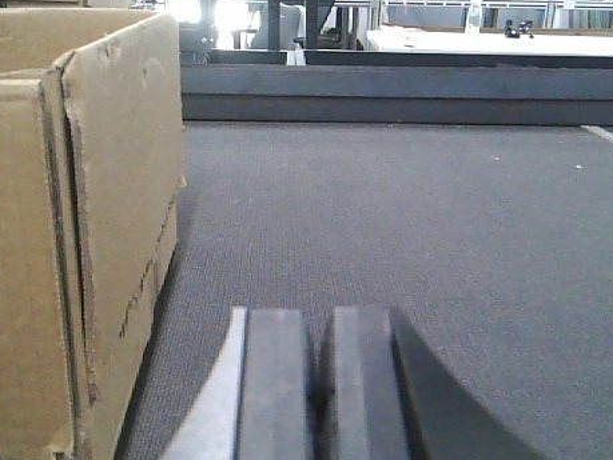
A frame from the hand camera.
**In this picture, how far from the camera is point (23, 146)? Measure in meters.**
Relative to the camera, point (23, 146) sits at a depth of 0.226 m.

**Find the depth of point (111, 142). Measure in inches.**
The range from the camera to point (111, 142) is 11.2 in.

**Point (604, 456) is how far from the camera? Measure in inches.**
Measured from the camera, point (604, 456) is 13.5 in away.

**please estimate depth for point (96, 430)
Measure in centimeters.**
Point (96, 430) is at a depth of 28.9 cm.

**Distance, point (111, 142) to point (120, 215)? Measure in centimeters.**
A string stretched from point (111, 142) to point (120, 215) would measure 4.0 cm.

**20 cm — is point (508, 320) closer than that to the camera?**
Nope.

